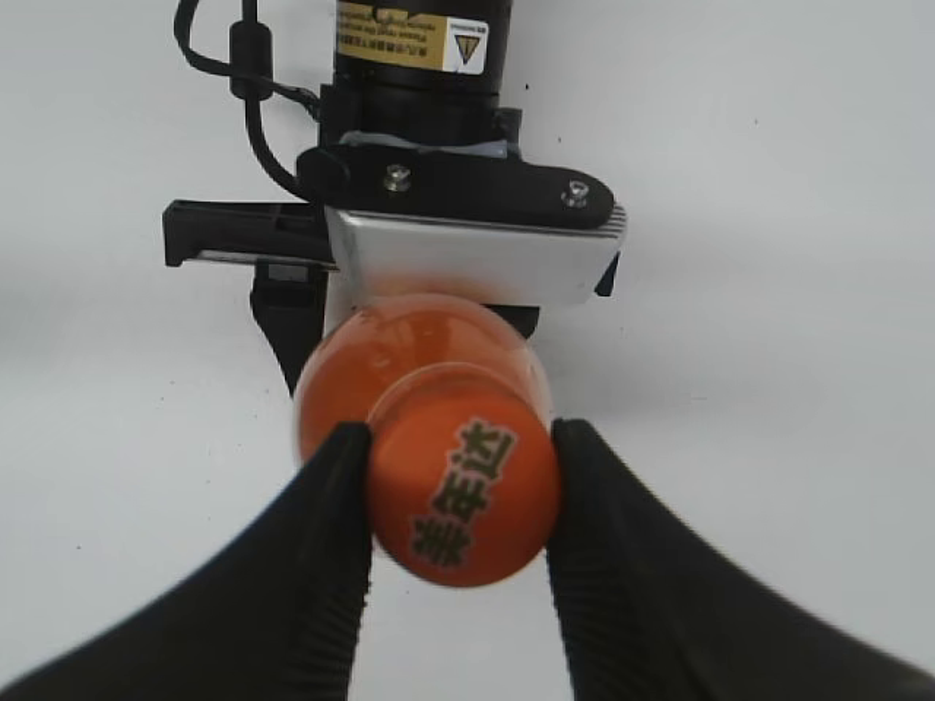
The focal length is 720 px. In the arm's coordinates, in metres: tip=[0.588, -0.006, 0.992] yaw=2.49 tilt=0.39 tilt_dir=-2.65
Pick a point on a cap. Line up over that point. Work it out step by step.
Cap: pixel (463, 498)
Spot straight below the gripper: (464, 474)
Offset right in the image ≈ -0.004 m
Offset up in the image ≈ 0.002 m
Image right, in the arm's axes = (cos(yaw), sin(yaw)) = (cos(2.49), sin(2.49)) = (-0.795, 0.606)
Image up, in the arm's axes = (-sin(yaw), cos(yaw)) = (-0.606, -0.795)
Move = offset right × image right + offset up × image up = -0.004 × (-0.795, 0.606) + 0.002 × (-0.606, -0.795) = (0.002, -0.004) m
Goal = tip + move = (0.588, -0.006) + (0.002, -0.004) = (0.590, -0.010) m
Distance to move = √(0.002² + (-0.004)²) = 0.004 m
Lined up to begin with (within 0.02 m)? 0.004 < 0.02, so yes
